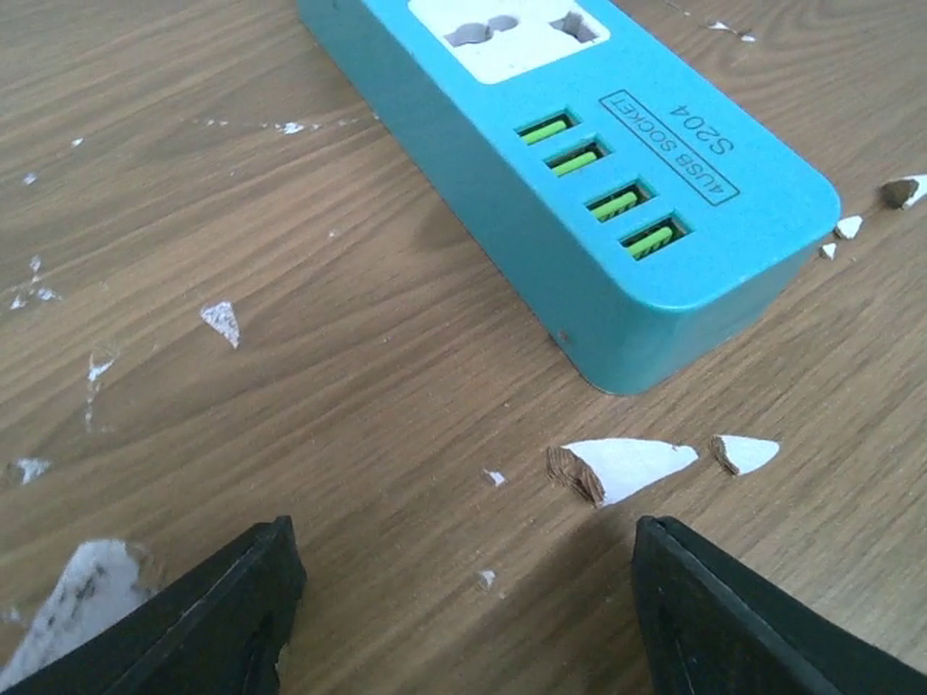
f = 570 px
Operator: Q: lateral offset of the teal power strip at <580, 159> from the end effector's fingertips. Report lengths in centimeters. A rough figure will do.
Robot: right 2 cm
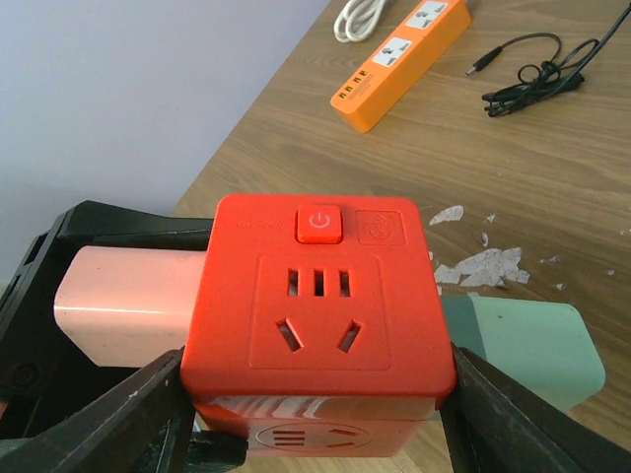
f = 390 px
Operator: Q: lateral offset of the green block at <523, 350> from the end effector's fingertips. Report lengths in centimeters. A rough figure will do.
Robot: right 5 cm
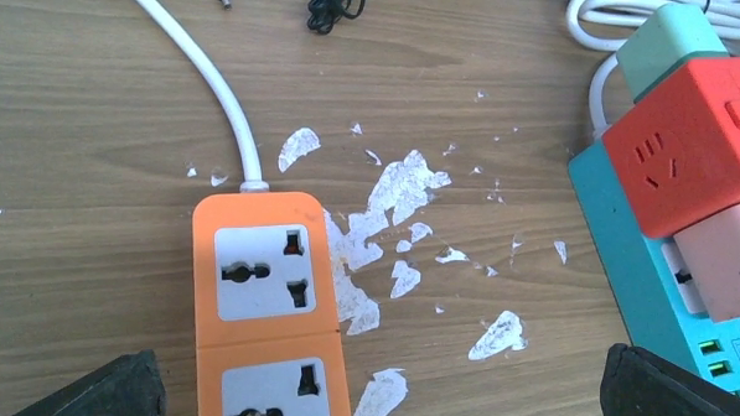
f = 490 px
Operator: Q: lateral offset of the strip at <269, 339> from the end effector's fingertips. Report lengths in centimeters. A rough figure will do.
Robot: left 4 cm
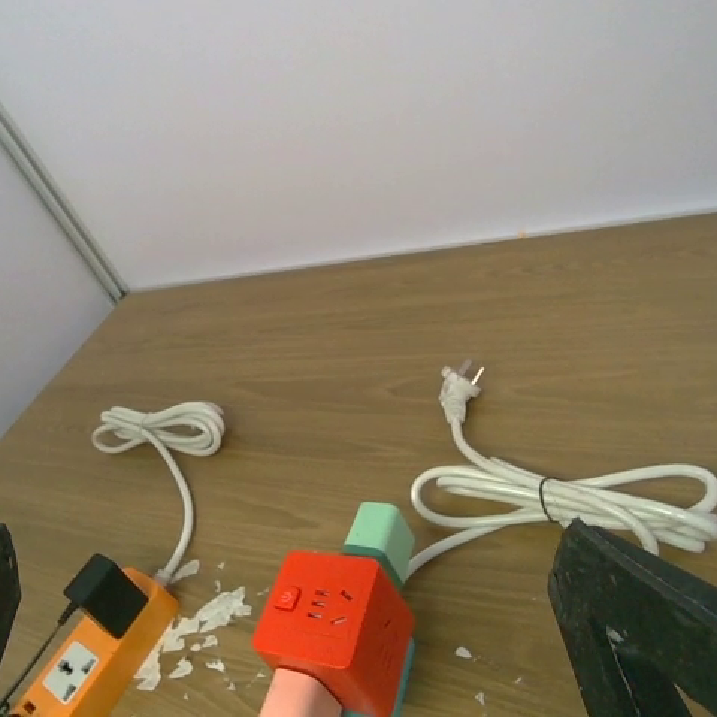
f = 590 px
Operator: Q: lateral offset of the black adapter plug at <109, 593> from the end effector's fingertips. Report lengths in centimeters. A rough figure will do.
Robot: left 12 cm
